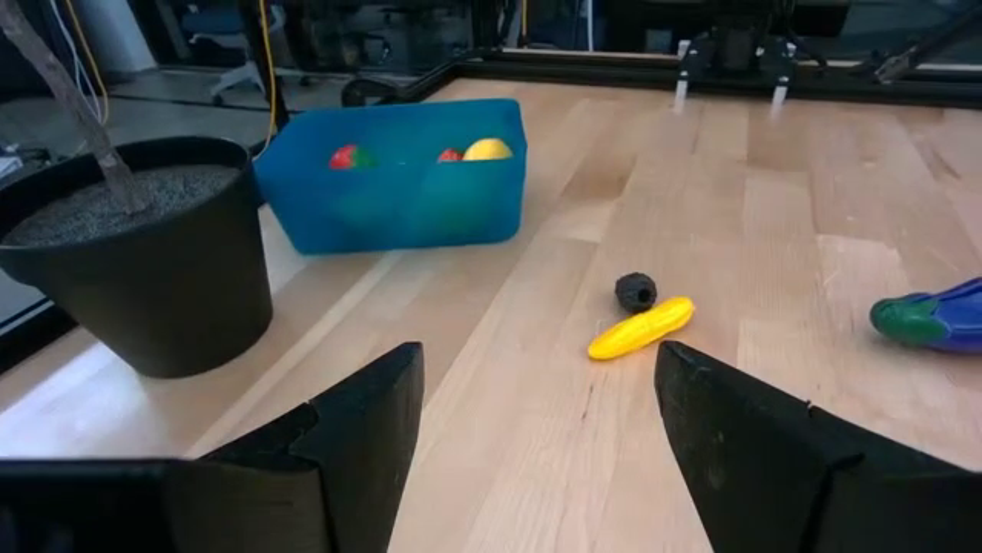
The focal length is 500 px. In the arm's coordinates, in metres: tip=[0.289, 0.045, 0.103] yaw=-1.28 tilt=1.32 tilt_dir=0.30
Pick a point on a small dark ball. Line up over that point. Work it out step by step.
Small dark ball: at (635, 291)
Spot straight below the gripper: below the image
Offset right in the image ≈ 0.065 m
Offset up in the image ≈ 0.147 m
Image right, in the arm's axes = (cos(yaw), sin(yaw)) = (cos(-1.28), sin(-1.28)) = (0.287, -0.958)
Image up, in the arm's axes = (-sin(yaw), cos(yaw)) = (0.958, 0.287)
Move = offset right × image right + offset up × image up = 0.065 × (0.287, -0.958) + 0.147 × (0.958, 0.287) = (0.159, -0.020) m
New position = tip + move = (0.289, 0.045) + (0.159, -0.020) = (0.448, 0.025) m
Length of the move = √(0.159² + (-0.020)²) = 0.160 m
Already lined up (within 0.02 m)? 0.160 ≥ 0.02, so no
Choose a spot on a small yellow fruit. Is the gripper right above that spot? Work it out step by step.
Small yellow fruit: at (488, 145)
Spot straight below the gripper: below the image
Offset right in the image ≈ -0.019 m
Offset up in the image ≈ 0.303 m
Image right, in the arm's axes = (cos(yaw), sin(yaw)) = (cos(-1.28), sin(-1.28)) = (0.287, -0.958)
Image up, in the arm's axes = (-sin(yaw), cos(yaw)) = (0.958, 0.287)
Move = offset right × image right + offset up × image up = -0.019 × (0.287, -0.958) + 0.303 × (0.958, 0.287) = (0.285, 0.105) m
New position = tip + move = (0.289, 0.045) + (0.285, 0.105) = (0.574, 0.150) m
Length of the move = √(0.285² + 0.105²) = 0.304 m
Lined up (within 0.02 m)? 0.304 ≥ 0.02, so no
